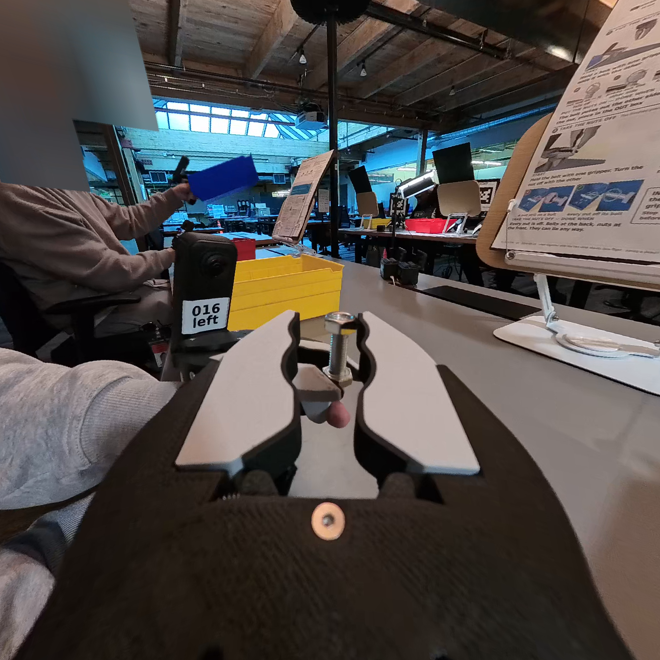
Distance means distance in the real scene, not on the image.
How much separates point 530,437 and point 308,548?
30.8 cm

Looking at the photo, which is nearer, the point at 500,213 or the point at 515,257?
the point at 515,257

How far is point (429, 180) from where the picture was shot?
217.6 centimetres

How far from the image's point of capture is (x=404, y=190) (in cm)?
225.7

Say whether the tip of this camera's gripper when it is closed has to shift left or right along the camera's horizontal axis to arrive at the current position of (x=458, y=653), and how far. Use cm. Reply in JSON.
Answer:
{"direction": "right", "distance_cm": 1.8}

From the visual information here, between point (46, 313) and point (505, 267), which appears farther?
point (46, 313)

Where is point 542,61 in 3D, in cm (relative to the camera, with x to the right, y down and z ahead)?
(370.9, -467.9, 482.3)

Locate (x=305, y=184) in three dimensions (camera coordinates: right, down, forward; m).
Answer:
(-0.121, -0.725, 1.380)

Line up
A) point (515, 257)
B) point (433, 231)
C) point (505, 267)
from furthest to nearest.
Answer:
point (433, 231)
point (505, 267)
point (515, 257)

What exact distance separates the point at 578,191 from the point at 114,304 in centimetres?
109.0

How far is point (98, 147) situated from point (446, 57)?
6.30 meters

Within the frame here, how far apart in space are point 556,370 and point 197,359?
44.6cm

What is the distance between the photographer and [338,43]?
448.0 cm

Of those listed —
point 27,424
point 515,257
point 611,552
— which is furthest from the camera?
point 515,257

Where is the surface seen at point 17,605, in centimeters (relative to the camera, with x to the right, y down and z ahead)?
(-19.7, 17.4, 17.5)

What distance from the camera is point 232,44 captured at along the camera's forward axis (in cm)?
428.7

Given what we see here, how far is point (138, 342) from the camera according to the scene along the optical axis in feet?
3.18

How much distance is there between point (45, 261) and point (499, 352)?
3.448ft

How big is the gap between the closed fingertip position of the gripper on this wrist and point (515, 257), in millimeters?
379

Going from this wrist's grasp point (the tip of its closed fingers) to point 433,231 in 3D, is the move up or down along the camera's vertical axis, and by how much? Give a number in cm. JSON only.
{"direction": "up", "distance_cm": 80.9}

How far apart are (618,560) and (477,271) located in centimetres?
256.0

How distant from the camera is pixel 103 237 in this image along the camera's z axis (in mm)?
844

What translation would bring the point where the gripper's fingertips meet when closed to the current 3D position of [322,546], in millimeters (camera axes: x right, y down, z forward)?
(-1, 44, -98)

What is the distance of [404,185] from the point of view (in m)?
2.24

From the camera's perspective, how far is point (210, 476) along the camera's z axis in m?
0.06

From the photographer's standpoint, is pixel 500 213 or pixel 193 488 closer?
pixel 193 488

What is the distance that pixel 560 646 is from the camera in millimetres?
38
